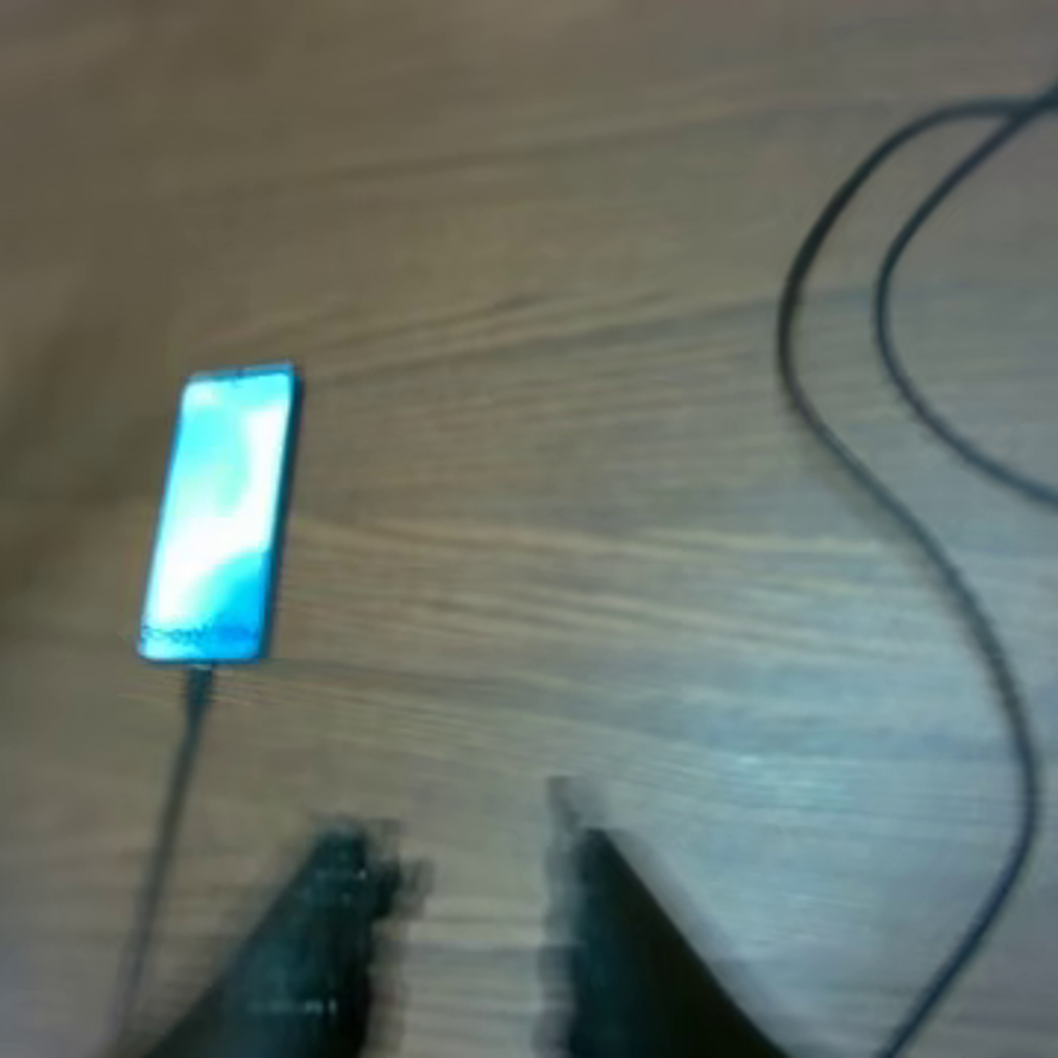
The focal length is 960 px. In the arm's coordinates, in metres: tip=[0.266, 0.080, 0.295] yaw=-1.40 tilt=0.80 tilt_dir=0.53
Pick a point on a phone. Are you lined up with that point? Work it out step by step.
Phone: pixel (230, 468)
Going straight down, the gripper lands at: (757, 846)
Error right in the image ≈ -0.258 m
Error up in the image ≈ 0.189 m
Image right, in the arm's axes = (cos(yaw), sin(yaw)) = (cos(-1.40), sin(-1.40)) = (0.170, -0.985)
Image up, in the arm's axes = (-sin(yaw), cos(yaw)) = (0.985, 0.170)
Move = error right × image right + error up × image up = -0.258 × (0.170, -0.985) + 0.189 × (0.985, 0.170) = (0.142, 0.286) m
Target = tip + move = (0.266, 0.080) + (0.142, 0.286) = (0.408, 0.366) m
Length of the move = √(0.142² + 0.286²) = 0.319 m
Lined up (within 0.02 m)? 0.319 ≥ 0.02, so no
